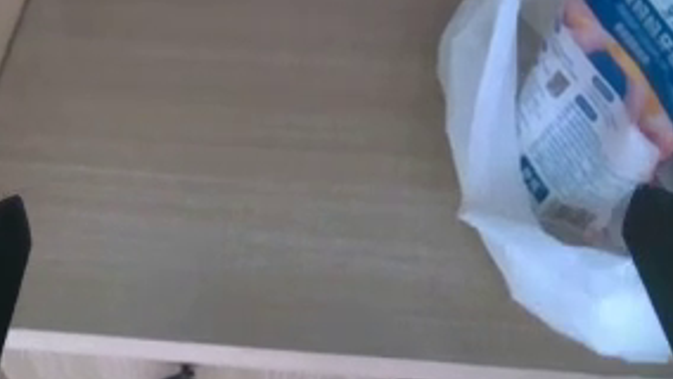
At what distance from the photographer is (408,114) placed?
1.922 ft

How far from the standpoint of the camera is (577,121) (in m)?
0.499

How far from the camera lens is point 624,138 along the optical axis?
1.535 ft

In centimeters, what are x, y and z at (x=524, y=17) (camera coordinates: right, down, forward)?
(12.0, -11.0, 54.4)

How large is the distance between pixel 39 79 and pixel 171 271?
200 mm

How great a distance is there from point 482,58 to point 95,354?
11.80 inches

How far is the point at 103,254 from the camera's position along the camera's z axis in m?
0.487

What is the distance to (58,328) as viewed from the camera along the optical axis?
0.452 metres

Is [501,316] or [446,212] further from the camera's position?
[446,212]

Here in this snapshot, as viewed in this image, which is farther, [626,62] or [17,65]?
[17,65]

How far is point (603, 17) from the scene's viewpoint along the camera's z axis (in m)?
0.483

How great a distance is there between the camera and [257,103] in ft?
1.903

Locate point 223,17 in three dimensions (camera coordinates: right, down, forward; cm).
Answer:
(-9.2, -13.5, 63.6)

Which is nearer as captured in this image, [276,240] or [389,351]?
[389,351]

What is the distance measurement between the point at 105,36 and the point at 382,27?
0.711 feet

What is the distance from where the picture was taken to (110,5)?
63.3 cm

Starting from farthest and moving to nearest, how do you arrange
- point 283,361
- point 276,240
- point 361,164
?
point 361,164 > point 276,240 > point 283,361

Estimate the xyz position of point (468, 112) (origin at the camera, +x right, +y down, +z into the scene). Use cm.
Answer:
(7.7, -4.5, 49.9)

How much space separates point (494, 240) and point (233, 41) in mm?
279

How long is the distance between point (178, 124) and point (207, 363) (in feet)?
0.591

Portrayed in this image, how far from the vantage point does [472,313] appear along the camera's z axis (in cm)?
48.6

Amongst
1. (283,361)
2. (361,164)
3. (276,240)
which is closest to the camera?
(283,361)

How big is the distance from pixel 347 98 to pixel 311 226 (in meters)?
0.119
